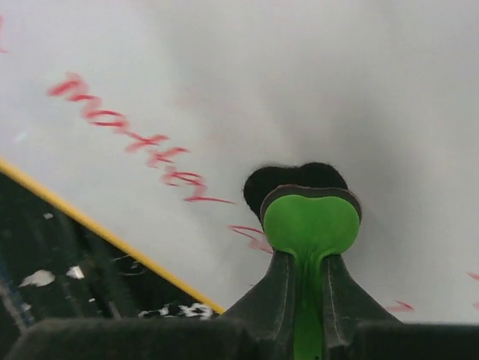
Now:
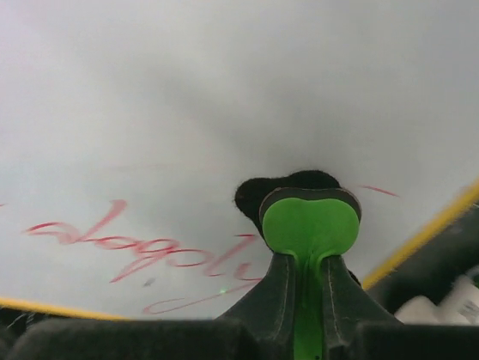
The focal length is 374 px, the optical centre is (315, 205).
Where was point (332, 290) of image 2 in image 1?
on the gripper
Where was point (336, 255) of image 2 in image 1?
on the gripper
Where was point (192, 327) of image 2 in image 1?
on the gripper
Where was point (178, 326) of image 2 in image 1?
on the gripper
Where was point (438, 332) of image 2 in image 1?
on the gripper
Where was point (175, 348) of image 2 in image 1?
on the gripper
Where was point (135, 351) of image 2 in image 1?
on the gripper
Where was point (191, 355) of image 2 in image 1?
on the gripper
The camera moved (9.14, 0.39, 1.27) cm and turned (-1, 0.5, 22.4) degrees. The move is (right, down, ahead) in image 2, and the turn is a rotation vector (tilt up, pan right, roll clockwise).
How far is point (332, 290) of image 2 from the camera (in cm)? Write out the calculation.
In image 1: it moves with the camera, so can't triangulate
Estimated depth ≈ 9.6 cm
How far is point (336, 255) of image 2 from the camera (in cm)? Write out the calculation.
In image 1: it moves with the camera, so can't triangulate
Estimated depth ≈ 12.8 cm
